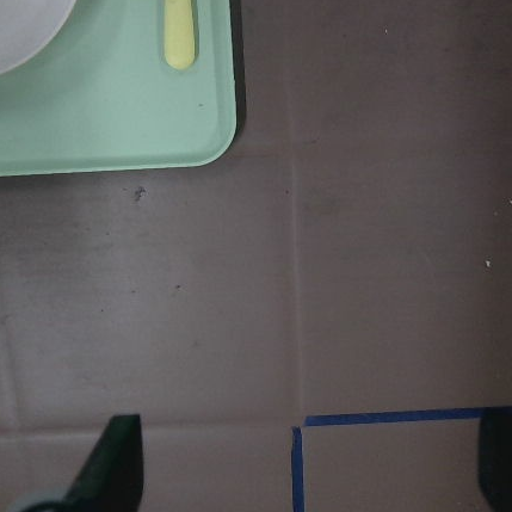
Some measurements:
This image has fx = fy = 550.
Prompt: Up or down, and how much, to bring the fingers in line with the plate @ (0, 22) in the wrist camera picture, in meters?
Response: 0.181 metres up

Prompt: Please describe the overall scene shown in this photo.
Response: The photo shows a brownish, creased surface viewed from above, with a pale green tray partly visible at the upper left. A rounded white item and a yellow handle-like item rest on the tray. Blue strips form a corner at the lower right, and dark gripper parts appear along the lower edges.

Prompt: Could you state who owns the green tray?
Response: The owner of the tray cannot be determined from the photo.

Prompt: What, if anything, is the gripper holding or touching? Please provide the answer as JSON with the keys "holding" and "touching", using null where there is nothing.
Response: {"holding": null, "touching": null}

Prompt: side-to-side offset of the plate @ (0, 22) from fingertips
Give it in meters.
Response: 0.206 metres to the left

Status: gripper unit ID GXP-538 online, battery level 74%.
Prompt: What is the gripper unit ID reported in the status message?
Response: GXP-538

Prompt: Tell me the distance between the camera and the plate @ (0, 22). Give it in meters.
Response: 0.400 metres

